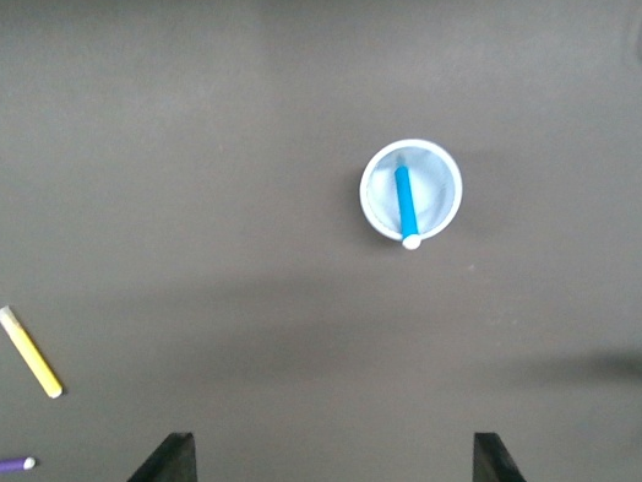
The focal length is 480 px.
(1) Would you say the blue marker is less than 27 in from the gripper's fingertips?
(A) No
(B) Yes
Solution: B
